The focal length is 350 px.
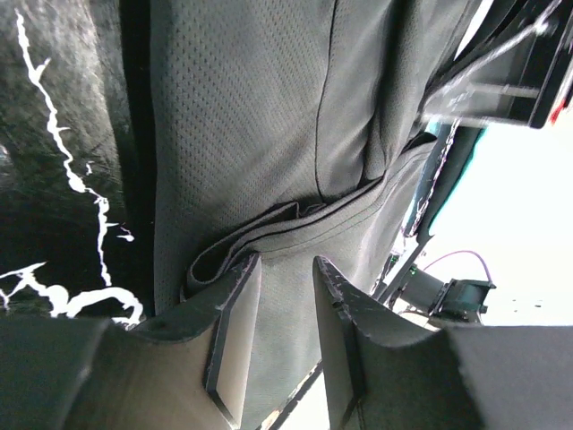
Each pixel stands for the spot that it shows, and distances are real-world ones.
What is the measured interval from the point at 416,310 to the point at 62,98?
2.022 feet

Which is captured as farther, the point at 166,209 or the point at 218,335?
the point at 166,209

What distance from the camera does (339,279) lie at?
11.3cm

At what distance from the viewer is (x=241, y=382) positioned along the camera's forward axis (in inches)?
3.74

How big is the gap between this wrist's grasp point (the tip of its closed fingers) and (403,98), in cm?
9.9

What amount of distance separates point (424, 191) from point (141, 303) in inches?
15.60

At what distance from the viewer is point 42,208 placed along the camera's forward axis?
0.08 m

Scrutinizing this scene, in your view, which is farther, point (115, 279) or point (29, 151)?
point (115, 279)

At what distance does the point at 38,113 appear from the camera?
0.07 m

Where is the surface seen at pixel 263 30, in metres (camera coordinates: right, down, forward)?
(-0.007, -0.055, 0.101)

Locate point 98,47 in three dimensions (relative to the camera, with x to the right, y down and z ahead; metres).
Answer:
(-0.038, -0.035, 0.070)

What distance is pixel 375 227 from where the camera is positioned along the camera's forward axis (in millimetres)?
273

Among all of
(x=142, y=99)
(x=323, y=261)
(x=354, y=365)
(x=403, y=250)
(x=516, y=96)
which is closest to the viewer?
(x=354, y=365)

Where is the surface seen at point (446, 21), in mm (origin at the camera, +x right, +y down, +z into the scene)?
(88, -109, 191)

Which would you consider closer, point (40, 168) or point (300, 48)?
point (40, 168)

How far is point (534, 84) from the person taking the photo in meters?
0.23

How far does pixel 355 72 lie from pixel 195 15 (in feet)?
0.27

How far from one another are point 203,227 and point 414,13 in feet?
0.42

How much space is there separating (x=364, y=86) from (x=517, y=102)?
0.15m

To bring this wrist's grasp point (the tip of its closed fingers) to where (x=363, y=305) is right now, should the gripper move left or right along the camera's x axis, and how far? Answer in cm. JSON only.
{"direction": "right", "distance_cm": 2.1}

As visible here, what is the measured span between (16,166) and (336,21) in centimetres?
10.7

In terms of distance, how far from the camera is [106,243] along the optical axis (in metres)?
0.09

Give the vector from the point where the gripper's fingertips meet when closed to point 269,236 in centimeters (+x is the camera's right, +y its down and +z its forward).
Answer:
(-0.6, -1.2, 0.2)

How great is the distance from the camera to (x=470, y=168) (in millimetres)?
459

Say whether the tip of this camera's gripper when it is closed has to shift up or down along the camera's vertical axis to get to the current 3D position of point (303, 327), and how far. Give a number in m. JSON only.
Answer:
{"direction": "down", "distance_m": 0.055}

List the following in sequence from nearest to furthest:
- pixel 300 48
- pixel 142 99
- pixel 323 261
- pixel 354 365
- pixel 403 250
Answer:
pixel 354 365 < pixel 142 99 < pixel 300 48 < pixel 323 261 < pixel 403 250

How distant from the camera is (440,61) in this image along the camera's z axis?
216mm
